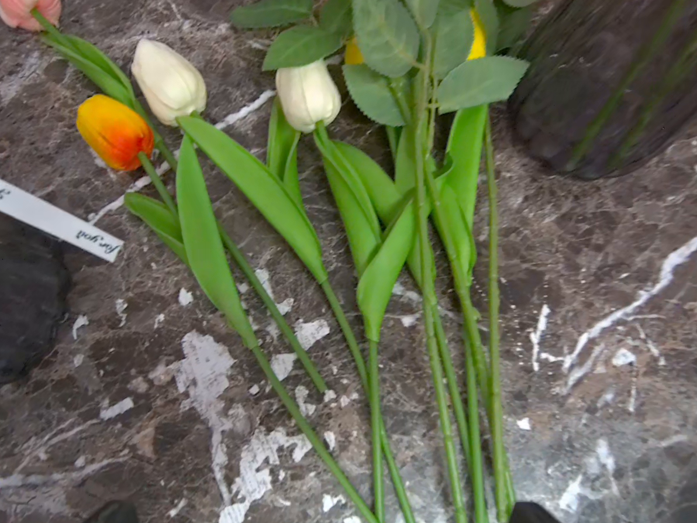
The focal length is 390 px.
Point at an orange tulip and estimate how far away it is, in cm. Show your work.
Pixel: (113, 128)
Edges: (94, 150), (134, 112)
Span in pixels = √((134 − 94)² + (150 − 112)²) = 55 px
True span ≈ 3.1 cm
Distance from the camera = focal length × true span / span in pixels = 390 × 3.1 / 55 = 22.0 cm
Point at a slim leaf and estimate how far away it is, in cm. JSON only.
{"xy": [483, 79], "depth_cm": 22.8}
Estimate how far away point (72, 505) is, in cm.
20.8
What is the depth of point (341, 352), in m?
0.229
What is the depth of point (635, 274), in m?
0.244
